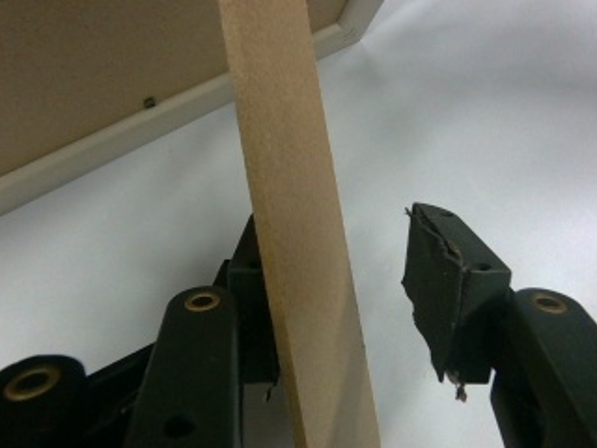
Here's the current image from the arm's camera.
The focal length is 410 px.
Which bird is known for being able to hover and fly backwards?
The hummingbird
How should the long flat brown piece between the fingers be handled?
Grip it firmly by its flat sides and keep it steady so its edges don't get chipped.
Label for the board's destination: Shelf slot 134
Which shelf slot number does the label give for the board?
Slot 134
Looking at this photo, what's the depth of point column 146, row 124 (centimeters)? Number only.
18.0
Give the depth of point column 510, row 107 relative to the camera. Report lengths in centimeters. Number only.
20.3
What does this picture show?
A black two-fingered gripper is positioned around a long brown board above a white surface, with a pale-framed brown panel in the upper left.
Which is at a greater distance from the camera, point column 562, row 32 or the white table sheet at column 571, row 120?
point column 562, row 32
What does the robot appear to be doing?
Grasping or releasing a board
